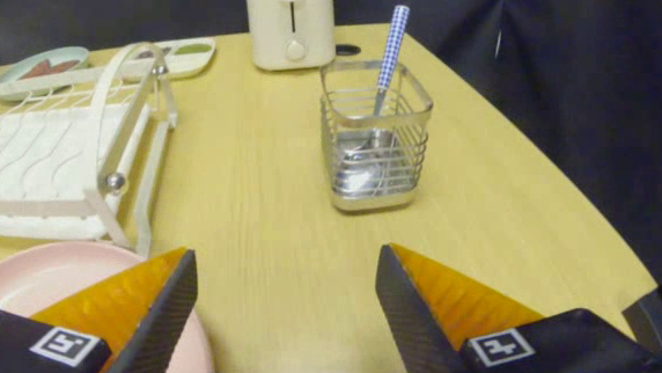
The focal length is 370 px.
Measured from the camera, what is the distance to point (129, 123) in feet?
0.874

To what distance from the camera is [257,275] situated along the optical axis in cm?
25.5

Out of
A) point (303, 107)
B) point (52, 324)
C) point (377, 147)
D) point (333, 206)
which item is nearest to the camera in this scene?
point (52, 324)

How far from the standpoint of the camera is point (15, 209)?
0.203m

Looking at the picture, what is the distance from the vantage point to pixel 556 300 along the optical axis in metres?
0.215

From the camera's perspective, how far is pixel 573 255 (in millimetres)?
244

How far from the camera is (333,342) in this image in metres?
0.210

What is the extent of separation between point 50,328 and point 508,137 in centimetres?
41.5

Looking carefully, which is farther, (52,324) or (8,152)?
(8,152)

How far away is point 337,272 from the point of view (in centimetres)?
25.8

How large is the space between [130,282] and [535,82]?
0.936 metres

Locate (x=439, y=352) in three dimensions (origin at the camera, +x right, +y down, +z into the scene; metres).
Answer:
(0.029, 0.052, 0.086)

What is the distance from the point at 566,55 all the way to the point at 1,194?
1005 mm

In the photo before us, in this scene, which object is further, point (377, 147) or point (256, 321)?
point (377, 147)

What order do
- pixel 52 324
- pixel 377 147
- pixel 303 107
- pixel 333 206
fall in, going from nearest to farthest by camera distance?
1. pixel 52 324
2. pixel 377 147
3. pixel 333 206
4. pixel 303 107

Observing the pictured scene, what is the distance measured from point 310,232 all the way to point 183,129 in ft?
0.753

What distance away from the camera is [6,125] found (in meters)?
0.369

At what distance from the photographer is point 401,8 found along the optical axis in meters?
0.280

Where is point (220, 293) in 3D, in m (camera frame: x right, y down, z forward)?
(-0.072, 0.087, 0.239)

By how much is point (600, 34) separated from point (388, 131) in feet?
2.090

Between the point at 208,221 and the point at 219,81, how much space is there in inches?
11.90

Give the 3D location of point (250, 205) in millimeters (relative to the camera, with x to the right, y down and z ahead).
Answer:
(-68, 20, 314)
